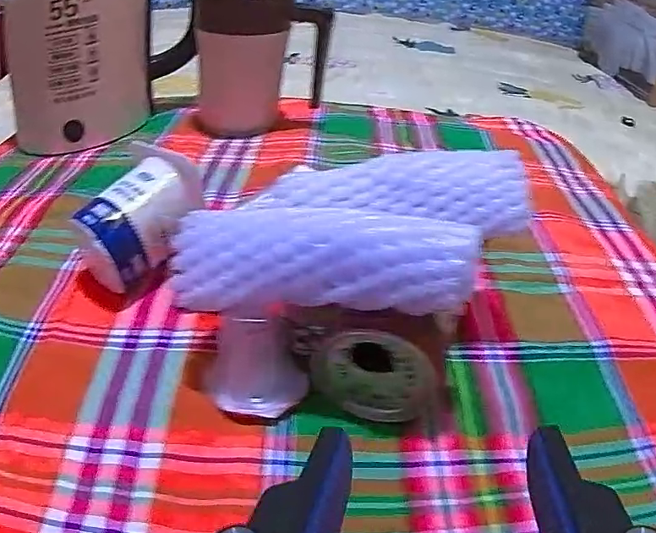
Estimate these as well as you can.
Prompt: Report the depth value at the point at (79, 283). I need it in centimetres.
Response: 26.5 cm

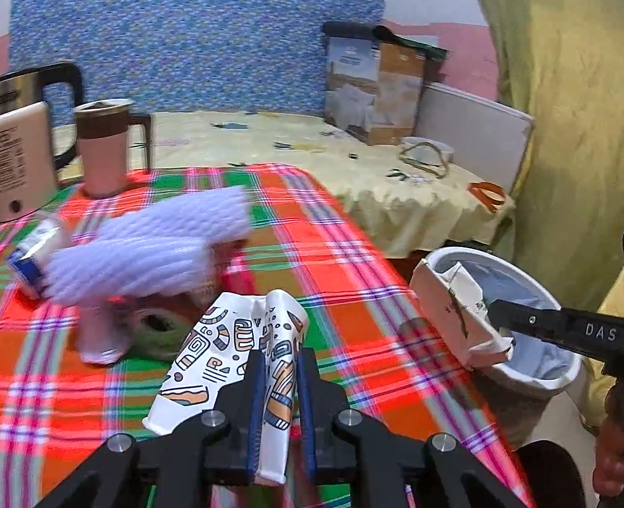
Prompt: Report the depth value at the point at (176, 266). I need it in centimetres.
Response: 15.1 cm

